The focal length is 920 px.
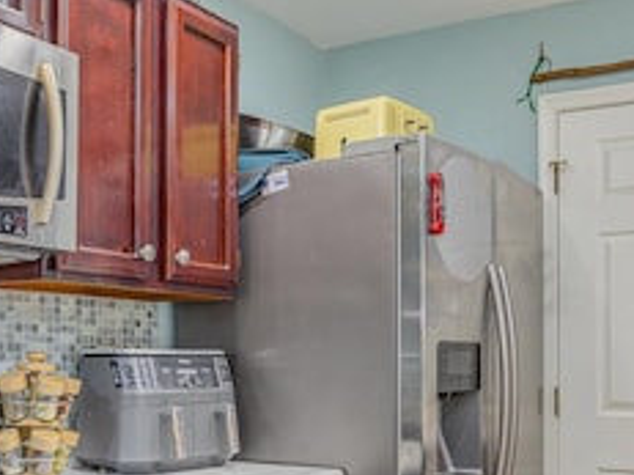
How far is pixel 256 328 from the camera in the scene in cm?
256

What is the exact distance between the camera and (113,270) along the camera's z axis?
2.18m

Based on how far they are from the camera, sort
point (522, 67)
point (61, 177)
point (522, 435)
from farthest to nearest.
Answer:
point (522, 67) → point (522, 435) → point (61, 177)

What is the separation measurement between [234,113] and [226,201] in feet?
0.83

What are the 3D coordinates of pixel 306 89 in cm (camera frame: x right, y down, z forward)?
(-4, -55, 361)

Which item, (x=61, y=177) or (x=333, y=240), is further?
(x=333, y=240)

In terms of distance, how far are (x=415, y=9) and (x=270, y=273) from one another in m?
1.27

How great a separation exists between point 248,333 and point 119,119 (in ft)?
2.27

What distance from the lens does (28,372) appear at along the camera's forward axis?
85.6 inches

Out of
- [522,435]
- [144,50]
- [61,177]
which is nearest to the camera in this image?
[61,177]

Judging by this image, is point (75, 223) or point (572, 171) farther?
point (572, 171)

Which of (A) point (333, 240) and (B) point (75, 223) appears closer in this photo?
(B) point (75, 223)

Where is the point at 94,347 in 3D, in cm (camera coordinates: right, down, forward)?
(-62, 31, 255)

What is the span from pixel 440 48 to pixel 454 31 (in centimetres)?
7

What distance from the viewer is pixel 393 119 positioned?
9.36 ft

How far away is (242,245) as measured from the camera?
2626mm

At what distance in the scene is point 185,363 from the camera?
2403 mm

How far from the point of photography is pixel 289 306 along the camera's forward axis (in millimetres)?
2505

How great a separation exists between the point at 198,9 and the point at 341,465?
4.12 ft

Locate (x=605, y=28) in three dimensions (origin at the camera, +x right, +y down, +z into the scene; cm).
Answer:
(97, -68, 319)

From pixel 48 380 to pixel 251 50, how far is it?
156cm

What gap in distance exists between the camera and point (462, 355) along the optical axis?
8.25 feet

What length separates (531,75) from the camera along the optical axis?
10.8 feet
